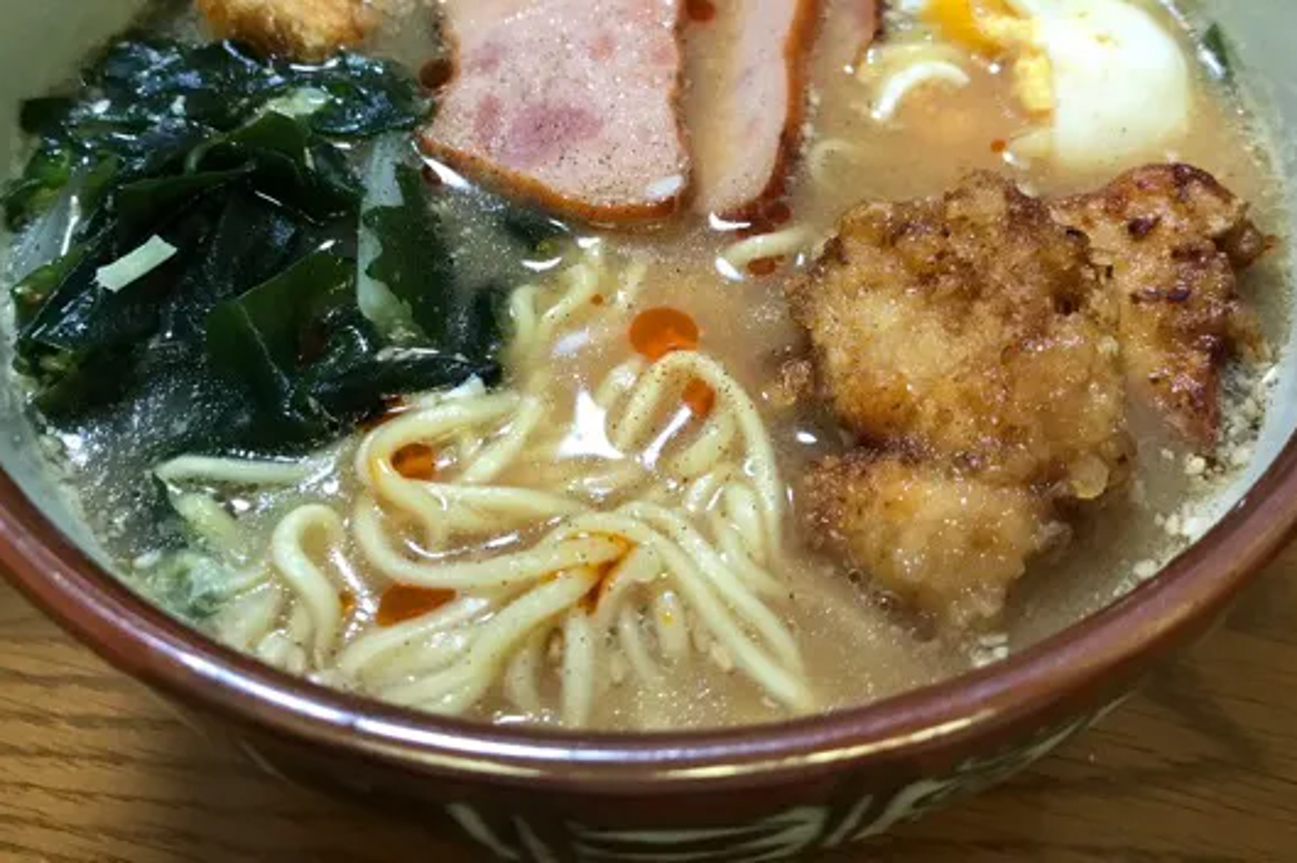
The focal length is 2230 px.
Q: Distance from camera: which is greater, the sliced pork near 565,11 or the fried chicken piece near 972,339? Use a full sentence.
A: Depth comparison of the sliced pork near 565,11 and the fried chicken piece near 972,339: the farther is the sliced pork.
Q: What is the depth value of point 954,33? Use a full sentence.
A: The distance between the lens and point 954,33 is 0.335 m.
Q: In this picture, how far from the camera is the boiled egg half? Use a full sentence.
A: The boiled egg half appears at a camera distance of 0.327 m.
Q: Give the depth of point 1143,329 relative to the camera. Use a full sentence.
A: From where the picture was taken, point 1143,329 is about 0.286 m away.
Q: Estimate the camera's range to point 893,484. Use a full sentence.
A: The photo places point 893,484 at a depth of 0.267 m.
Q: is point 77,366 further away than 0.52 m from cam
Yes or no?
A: no
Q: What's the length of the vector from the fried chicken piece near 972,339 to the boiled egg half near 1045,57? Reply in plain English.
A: Straight-line distance, the fried chicken piece near 972,339 to the boiled egg half near 1045,57: 0.068 m.
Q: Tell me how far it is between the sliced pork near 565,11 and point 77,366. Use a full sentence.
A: In the real scene, the sliced pork near 565,11 and point 77,366 are separated by 0.095 m, point to point.
